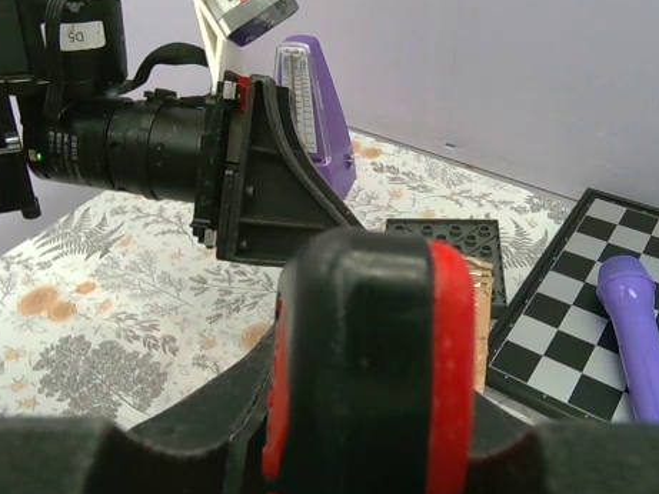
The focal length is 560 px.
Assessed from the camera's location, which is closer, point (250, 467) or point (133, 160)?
point (250, 467)

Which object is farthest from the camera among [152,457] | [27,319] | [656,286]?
[27,319]

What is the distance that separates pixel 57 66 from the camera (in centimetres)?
28.4

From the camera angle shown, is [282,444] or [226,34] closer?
[282,444]

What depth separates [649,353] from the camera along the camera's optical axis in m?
0.448

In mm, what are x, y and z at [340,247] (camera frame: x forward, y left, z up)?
(61, -1, 0)

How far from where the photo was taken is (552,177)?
71.7 centimetres

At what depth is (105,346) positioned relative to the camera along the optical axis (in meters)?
0.593

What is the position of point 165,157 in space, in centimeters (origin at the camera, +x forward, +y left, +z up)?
(31.0, 9.0, 4.9)

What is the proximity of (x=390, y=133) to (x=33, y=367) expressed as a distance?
0.568 metres

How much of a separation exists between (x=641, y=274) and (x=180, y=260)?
495 millimetres

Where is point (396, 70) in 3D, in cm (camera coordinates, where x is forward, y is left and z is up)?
(78.2, -9.4, 24.6)

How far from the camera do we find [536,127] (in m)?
0.691

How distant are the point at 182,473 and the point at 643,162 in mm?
700

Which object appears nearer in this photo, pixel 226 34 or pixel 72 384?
pixel 226 34

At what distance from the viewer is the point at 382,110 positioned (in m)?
0.841

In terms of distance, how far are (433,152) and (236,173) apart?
1.846 feet

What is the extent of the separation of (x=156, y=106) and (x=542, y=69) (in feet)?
1.617

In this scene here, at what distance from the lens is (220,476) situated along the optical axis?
57 mm

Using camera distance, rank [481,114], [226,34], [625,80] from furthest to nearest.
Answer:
[481,114]
[625,80]
[226,34]

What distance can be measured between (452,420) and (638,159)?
0.675 m

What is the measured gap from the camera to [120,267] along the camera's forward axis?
684mm

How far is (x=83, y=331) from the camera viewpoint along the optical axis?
0.613 metres
